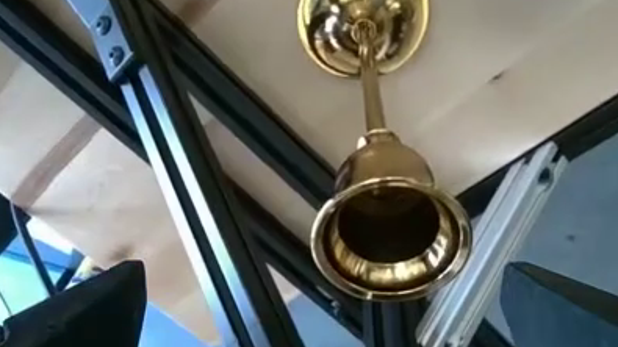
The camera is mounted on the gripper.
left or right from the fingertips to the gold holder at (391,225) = right
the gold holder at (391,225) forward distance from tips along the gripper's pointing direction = 0.6 in
